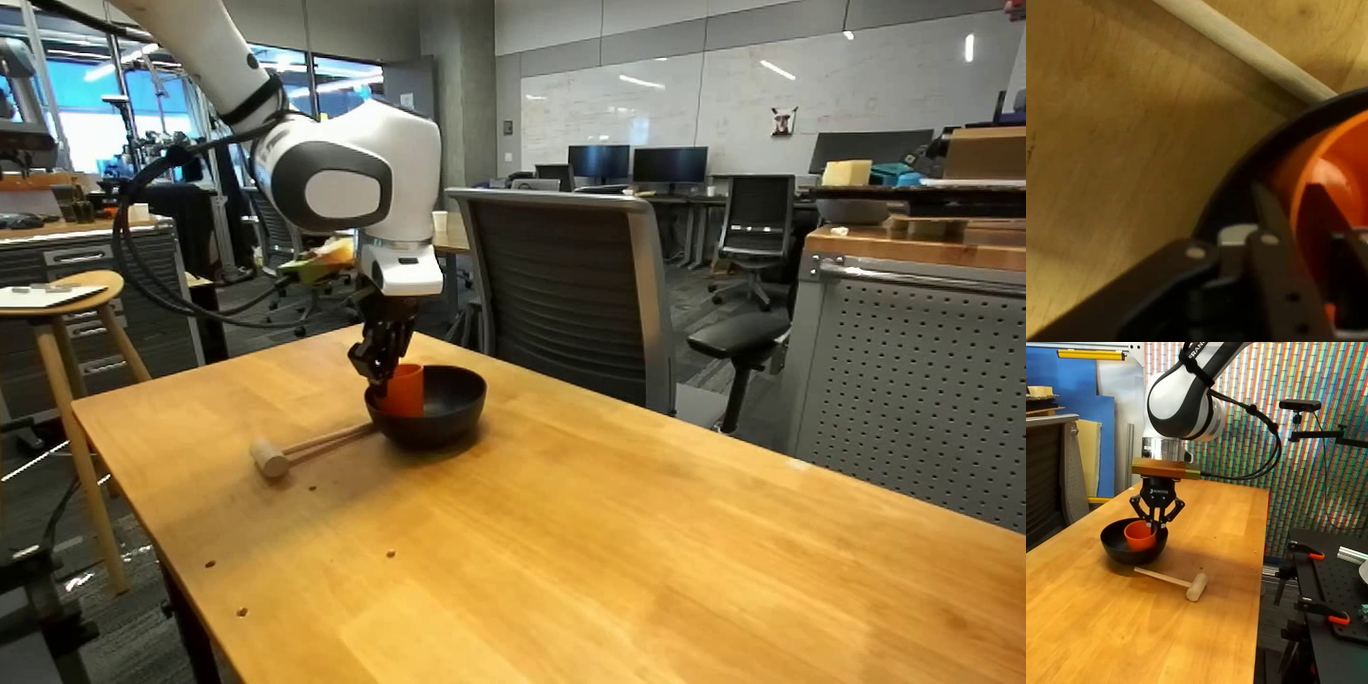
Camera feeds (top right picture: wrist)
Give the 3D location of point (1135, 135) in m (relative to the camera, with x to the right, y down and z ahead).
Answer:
(-0.029, -0.017, 0.240)

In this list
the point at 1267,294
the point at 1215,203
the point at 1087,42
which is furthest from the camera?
the point at 1087,42

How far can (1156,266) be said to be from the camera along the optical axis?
115 millimetres

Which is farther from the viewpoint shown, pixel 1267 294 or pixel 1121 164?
pixel 1121 164

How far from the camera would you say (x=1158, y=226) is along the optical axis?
247mm

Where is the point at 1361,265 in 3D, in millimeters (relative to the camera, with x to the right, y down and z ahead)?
(37, 21, 117)

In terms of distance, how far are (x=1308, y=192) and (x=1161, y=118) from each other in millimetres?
98

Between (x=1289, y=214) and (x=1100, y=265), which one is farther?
(x=1100, y=265)

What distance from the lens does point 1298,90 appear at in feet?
0.769

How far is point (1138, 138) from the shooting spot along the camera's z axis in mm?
240

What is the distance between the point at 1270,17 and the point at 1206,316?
0.527 feet

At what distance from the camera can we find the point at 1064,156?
23.8cm

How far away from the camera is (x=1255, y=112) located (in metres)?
0.244

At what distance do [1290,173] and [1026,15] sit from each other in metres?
0.138

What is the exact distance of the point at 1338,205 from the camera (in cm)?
24.5

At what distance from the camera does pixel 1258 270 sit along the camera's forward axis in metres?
0.110

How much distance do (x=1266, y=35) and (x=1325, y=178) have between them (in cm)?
7.2

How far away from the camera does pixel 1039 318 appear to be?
247 mm

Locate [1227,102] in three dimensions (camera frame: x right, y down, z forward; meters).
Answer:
(0.014, -0.032, 0.242)

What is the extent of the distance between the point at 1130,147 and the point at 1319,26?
0.343 ft

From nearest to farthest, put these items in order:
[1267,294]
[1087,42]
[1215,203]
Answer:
[1267,294], [1215,203], [1087,42]

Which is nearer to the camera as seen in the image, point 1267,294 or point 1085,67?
point 1267,294

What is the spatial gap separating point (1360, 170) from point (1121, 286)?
15.8cm
